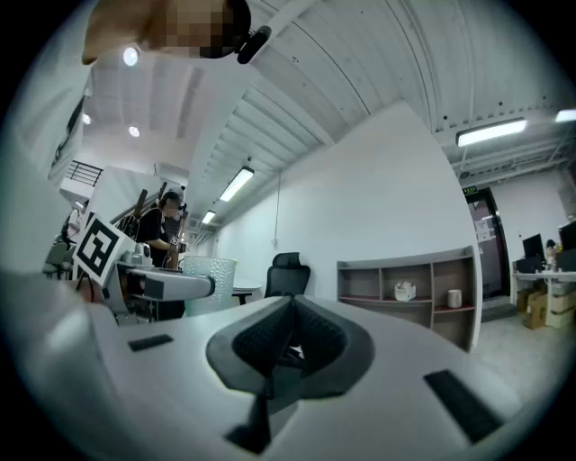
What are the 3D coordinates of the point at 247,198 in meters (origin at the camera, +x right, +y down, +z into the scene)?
(-0.982, -0.728, 3.035)

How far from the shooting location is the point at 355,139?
1.24 meters

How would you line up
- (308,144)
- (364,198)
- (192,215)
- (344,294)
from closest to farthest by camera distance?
(344,294) → (364,198) → (308,144) → (192,215)

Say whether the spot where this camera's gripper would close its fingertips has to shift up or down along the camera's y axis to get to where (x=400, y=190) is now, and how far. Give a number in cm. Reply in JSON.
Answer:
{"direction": "up", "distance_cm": 35.2}

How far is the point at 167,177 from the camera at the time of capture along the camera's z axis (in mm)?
2665

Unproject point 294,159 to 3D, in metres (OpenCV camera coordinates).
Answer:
(0.070, -1.097, 1.989)

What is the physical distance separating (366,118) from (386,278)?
1.65 metres

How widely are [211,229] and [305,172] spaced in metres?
4.71

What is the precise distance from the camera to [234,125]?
4.710 ft

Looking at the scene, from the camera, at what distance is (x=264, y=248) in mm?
2013

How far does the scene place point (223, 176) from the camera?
94.04 inches

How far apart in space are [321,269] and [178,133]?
302.4cm

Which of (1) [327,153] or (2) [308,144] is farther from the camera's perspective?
(2) [308,144]

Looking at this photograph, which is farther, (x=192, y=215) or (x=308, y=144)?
(x=192, y=215)

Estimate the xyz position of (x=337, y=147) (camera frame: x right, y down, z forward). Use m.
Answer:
(0.555, -0.963, 1.395)

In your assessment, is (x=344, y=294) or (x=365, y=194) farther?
(x=365, y=194)

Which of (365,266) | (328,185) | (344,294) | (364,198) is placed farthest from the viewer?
(328,185)

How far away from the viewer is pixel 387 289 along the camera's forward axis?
30.57 inches

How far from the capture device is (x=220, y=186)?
8.954 ft

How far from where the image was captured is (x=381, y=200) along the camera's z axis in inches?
37.27

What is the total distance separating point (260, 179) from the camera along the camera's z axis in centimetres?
249.6

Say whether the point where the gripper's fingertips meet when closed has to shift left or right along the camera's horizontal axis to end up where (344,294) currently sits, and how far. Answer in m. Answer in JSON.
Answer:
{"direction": "right", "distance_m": 0.423}

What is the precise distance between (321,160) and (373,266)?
1.34 meters

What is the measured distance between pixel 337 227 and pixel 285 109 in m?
1.43

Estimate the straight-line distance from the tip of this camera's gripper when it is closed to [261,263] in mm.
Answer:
1982

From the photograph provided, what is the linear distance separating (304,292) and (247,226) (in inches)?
72.39

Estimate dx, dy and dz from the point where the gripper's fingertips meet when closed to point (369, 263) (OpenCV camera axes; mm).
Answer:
(587, 192, 794)
